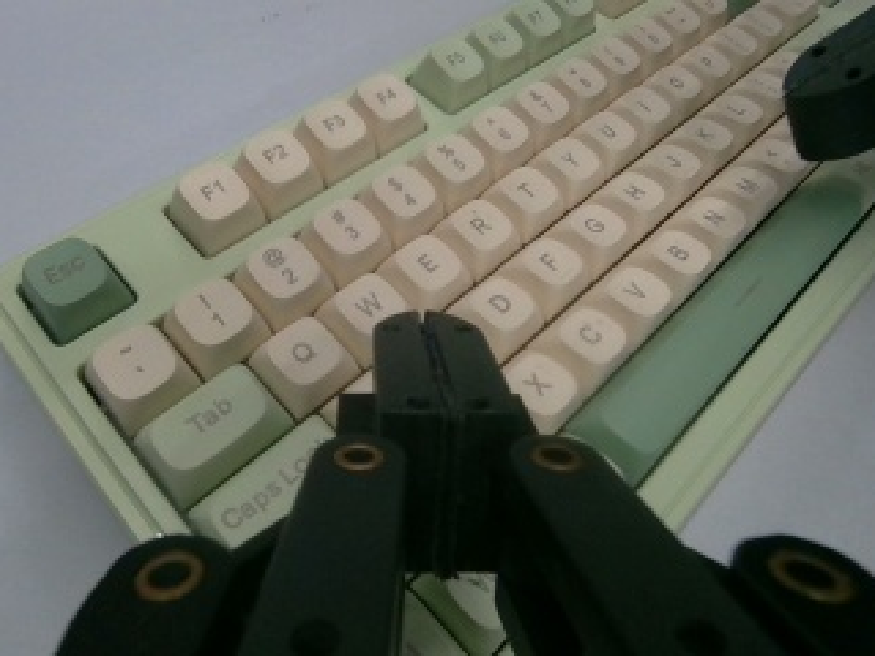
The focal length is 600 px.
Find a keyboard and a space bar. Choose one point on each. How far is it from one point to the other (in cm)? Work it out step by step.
Keyboard: at (548, 184), depth: about 15.8 cm
Space bar: at (649, 400), depth: about 12.8 cm
Difference in the image plane: about 5.5 cm
Depth difference = 15.8 - 12.8 = 3.0 cm
Total distance = sqrt(difference in the image plane^2 + depth difference^2) = sqrt(5.5^2 + 3.0^2) = 6.3 cm
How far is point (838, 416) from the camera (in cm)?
15.8
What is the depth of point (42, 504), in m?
0.137
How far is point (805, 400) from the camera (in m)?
0.161
